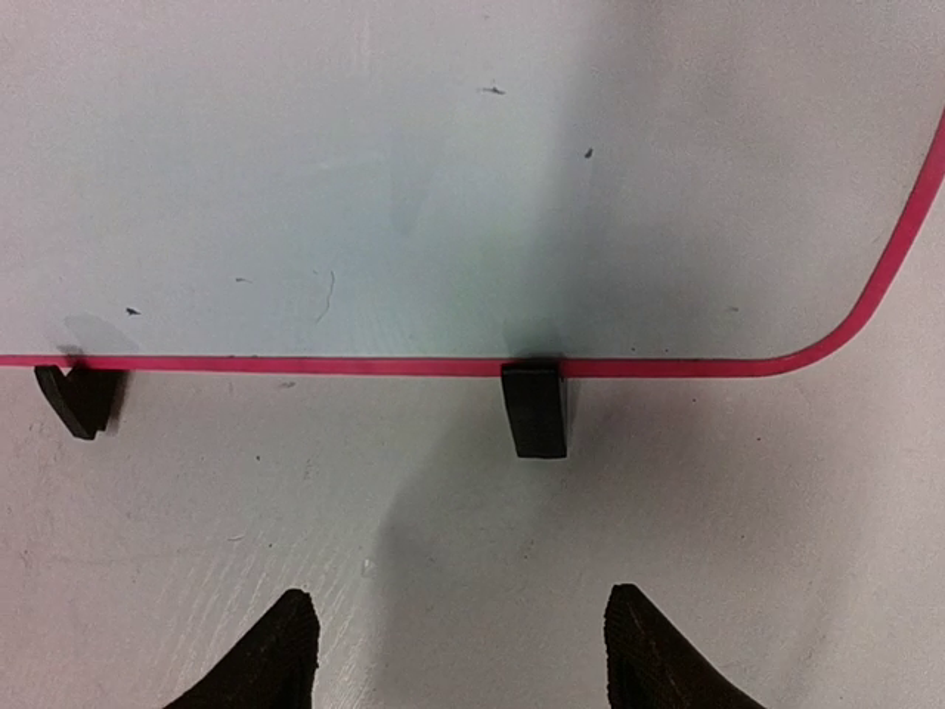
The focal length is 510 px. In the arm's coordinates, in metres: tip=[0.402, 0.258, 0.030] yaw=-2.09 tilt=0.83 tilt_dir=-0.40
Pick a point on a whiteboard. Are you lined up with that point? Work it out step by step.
Whiteboard: pixel (293, 177)
Going straight down, the gripper lands at: (486, 594)
Gap right in the image: about -0.027 m
Gap up in the image: about 0.074 m
Image right, in the arm's axes = (cos(yaw), sin(yaw)) = (cos(-2.09), sin(-2.09)) = (-0.496, -0.868)
Image up, in the arm's axes = (-sin(yaw), cos(yaw)) = (0.868, -0.496)
Move = gap right * image right + gap up * image up = -0.027 * (-0.496, -0.868) + 0.074 * (0.868, -0.496) = (0.078, -0.013) m
Goal = tip + move = (0.402, 0.258) + (0.078, -0.013) = (0.480, 0.245) m
Distance to move = sqrt(0.078^2 + (-0.013)^2) = 0.079 m
Lined up (within 0.02 m)? 0.079 >= 0.02, so no
